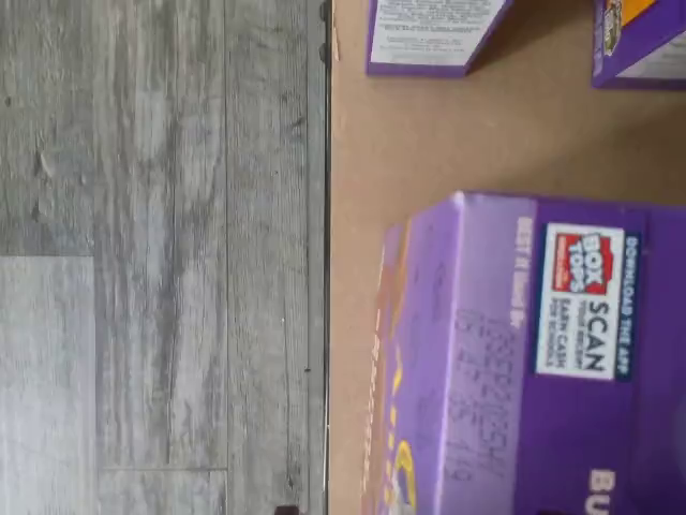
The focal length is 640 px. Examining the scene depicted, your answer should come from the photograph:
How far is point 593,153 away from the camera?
305mm

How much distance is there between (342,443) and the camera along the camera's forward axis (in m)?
0.310

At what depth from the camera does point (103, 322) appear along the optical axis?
1.235 ft

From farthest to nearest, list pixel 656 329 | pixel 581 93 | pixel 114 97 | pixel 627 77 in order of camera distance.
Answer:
pixel 114 97 → pixel 581 93 → pixel 627 77 → pixel 656 329

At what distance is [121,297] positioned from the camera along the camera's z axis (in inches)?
14.81

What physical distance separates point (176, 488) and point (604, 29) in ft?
1.084

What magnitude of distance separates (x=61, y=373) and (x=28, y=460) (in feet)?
0.179

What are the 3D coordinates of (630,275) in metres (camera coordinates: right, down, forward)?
(0.046, 0.001, 0.107)

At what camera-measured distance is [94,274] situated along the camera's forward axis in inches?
14.78

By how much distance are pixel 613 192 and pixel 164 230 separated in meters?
0.243

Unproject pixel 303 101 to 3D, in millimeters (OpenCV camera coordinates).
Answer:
(-28, -97, 375)

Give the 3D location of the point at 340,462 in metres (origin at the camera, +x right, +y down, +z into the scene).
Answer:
(-0.006, 0.093, 0.310)

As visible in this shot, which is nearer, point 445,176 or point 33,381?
point 445,176

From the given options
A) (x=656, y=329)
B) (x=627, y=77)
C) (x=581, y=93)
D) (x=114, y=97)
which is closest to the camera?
(x=656, y=329)

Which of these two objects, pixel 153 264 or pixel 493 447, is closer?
pixel 493 447

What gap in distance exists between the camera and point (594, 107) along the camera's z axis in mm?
304

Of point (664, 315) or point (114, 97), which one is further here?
point (114, 97)

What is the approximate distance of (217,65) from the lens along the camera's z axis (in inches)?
14.71

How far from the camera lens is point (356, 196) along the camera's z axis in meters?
0.308

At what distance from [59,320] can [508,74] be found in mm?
280

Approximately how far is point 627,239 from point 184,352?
0.311m

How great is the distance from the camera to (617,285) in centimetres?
10.7

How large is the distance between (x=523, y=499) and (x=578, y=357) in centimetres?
2.5
